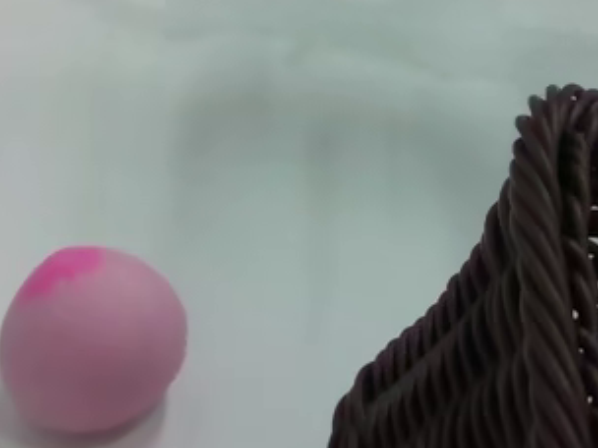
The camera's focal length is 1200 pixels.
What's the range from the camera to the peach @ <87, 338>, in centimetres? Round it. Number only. 40
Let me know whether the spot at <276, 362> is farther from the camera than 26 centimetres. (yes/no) Yes.
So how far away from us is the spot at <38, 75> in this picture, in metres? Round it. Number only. 0.63
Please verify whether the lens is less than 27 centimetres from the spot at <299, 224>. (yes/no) No.
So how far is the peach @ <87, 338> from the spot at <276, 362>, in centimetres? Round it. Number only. 10
